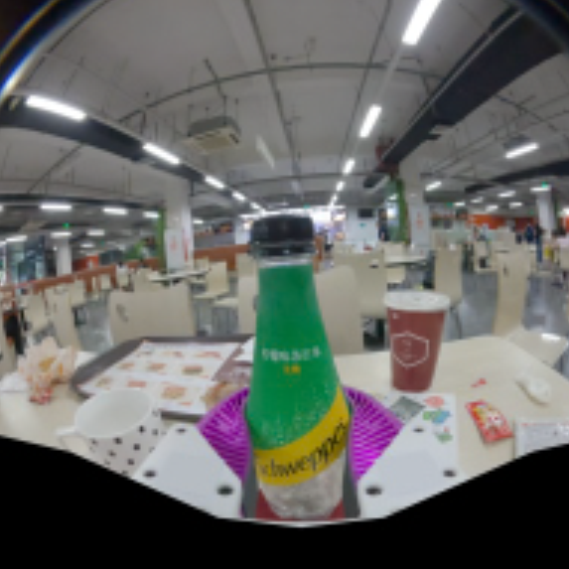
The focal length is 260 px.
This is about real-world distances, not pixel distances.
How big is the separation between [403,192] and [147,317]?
251.34 inches

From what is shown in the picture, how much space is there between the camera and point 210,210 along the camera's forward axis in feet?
24.449

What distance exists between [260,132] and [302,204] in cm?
312.0

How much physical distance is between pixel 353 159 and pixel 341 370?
5462mm

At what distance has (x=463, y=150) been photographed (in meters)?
4.382

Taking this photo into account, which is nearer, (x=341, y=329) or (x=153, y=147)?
(x=341, y=329)

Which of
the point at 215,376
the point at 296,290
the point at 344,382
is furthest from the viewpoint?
the point at 215,376

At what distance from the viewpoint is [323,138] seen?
4995 mm

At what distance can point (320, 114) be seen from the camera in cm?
402.9

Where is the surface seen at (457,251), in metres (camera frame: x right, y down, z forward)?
(1.218, -0.242, 1.543)

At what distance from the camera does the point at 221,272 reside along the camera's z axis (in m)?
3.265

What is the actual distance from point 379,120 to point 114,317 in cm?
544.3

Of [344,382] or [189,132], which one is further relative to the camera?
[189,132]

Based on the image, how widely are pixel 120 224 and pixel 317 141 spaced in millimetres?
5967

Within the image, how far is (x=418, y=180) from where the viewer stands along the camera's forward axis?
218.25 inches

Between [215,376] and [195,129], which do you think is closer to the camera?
[215,376]

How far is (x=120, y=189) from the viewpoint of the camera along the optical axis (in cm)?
571.8

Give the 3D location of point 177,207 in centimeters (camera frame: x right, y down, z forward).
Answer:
(-289.0, -206.8, 633.8)

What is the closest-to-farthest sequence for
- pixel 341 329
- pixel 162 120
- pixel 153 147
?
1. pixel 341 329
2. pixel 153 147
3. pixel 162 120

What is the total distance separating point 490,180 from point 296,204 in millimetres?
5927

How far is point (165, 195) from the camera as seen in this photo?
622.9 cm

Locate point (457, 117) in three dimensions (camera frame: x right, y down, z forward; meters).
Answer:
(2.574, -2.606, 2.647)

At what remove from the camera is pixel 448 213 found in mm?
6006
